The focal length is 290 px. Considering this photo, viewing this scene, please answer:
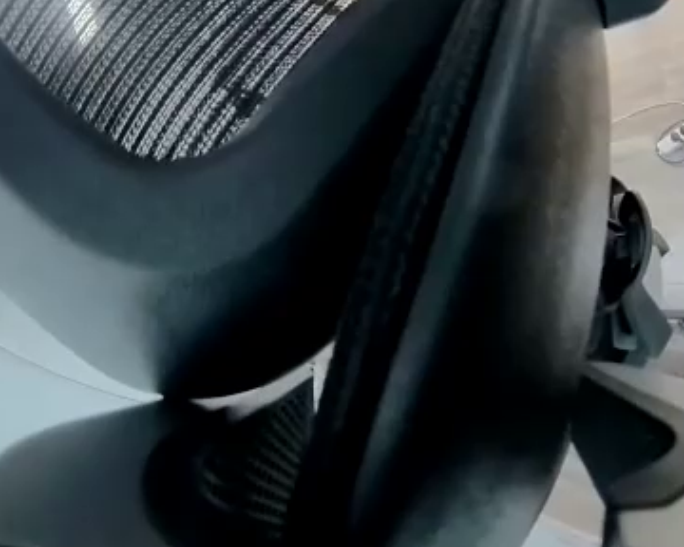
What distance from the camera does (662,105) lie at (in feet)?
1.611

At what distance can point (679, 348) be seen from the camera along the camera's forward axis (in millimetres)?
440

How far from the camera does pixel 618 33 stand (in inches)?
25.28

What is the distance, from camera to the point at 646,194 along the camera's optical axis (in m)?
0.566

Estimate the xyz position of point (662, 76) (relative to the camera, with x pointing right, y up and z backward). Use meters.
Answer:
(1.180, 0.748, -0.474)

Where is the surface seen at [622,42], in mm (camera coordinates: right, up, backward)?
(1230, 1081, -629)

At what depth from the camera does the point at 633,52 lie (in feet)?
1.905

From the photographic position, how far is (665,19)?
0.401 meters

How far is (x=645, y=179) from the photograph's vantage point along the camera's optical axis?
572mm

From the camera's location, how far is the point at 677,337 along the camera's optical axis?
45.1 cm

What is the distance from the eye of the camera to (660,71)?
47.7 centimetres

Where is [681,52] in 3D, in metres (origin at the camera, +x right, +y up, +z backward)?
(1.257, 0.856, -0.378)
